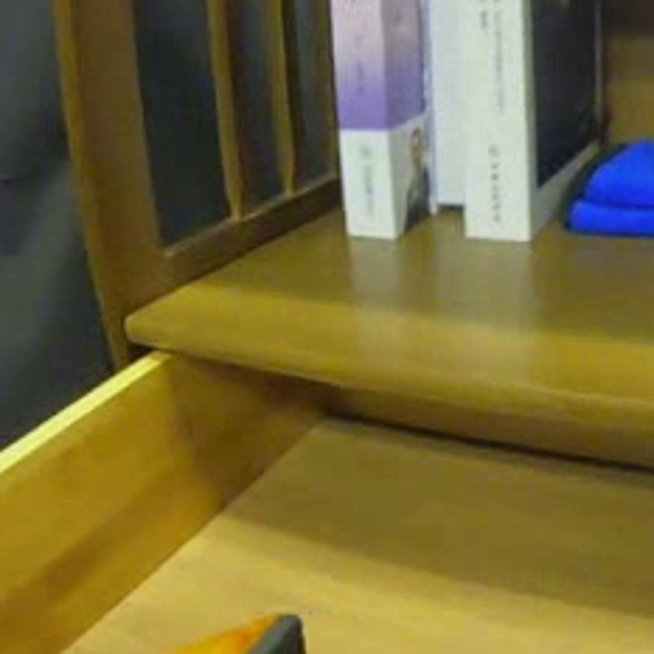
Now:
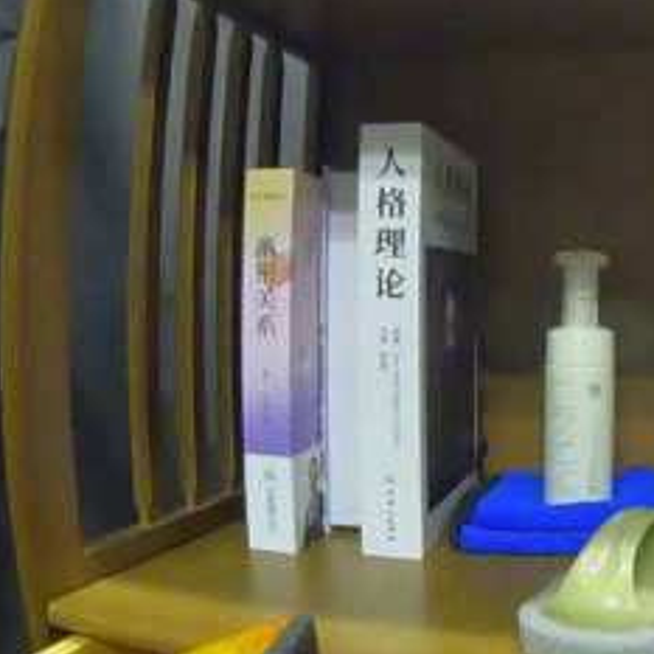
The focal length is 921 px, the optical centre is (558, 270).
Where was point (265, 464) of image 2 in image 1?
[361, 140]
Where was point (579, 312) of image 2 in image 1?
out of view
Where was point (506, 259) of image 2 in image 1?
out of view
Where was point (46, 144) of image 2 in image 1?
out of view
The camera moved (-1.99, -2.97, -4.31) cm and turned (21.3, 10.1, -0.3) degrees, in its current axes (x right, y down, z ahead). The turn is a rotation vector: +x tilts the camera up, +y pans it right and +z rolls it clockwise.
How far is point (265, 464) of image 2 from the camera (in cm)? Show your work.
In image 1: (361, 140)
Lens distortion: too large to triangulate
Depth: about 46.3 cm
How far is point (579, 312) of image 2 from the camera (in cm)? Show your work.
In image 1: out of view, so can't triangulate
Depth: about 56.6 cm
